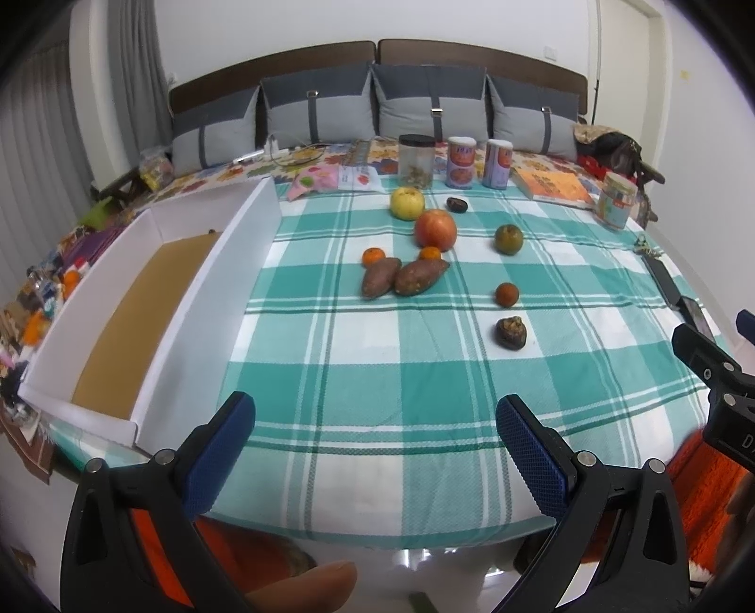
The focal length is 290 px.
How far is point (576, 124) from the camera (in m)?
1.059
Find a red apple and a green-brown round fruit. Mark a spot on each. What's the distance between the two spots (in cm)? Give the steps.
Red apple: pixel (435, 229), depth ≈ 41.1 cm
Green-brown round fruit: pixel (508, 239), depth ≈ 40.9 cm
Gap across the image ≈ 11.8 cm
Depth gap = 41.1 - 40.9 = 0.2 cm
Straight-line distance = √(gap across the image² + depth gap²) = √(11.8² + 0.2²) = 11.8 cm
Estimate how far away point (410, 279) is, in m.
0.355
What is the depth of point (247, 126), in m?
1.193
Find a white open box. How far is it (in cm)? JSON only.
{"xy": [188, 302], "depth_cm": 24.2}
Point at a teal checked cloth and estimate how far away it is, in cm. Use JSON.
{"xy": [377, 377], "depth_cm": 29.5}
